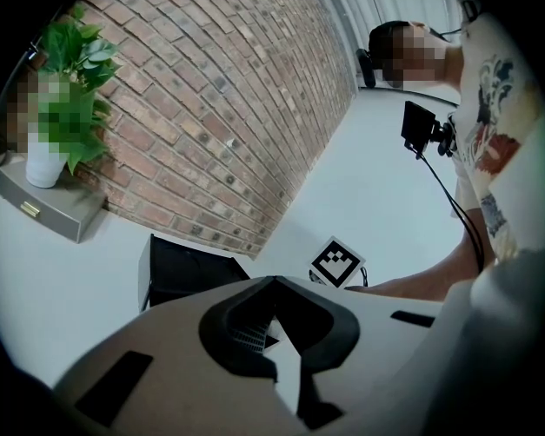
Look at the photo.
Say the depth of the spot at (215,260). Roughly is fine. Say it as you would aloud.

thirty-three centimetres

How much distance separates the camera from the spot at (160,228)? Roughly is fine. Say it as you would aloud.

thirty-seven centimetres

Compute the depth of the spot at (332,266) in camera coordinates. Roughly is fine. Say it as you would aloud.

seventeen centimetres

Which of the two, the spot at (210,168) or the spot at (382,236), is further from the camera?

the spot at (382,236)

